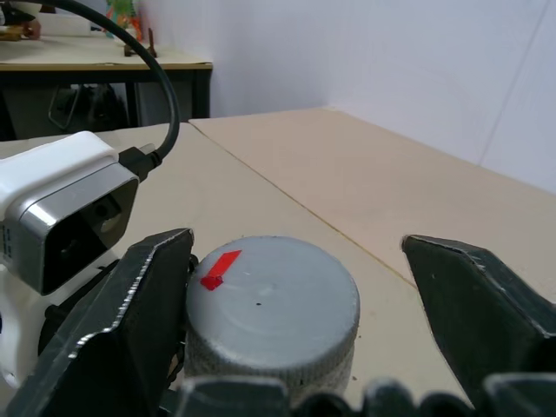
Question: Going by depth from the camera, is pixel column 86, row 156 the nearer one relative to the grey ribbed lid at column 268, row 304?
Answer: Nope.

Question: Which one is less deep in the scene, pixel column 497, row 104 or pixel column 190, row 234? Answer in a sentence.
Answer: Out of pixel column 497, row 104 and pixel column 190, row 234, closest to the camera is pixel column 190, row 234.

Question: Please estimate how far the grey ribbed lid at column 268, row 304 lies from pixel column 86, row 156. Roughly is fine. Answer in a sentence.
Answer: The grey ribbed lid at column 268, row 304 and pixel column 86, row 156 sit about 0.08 m from each other.

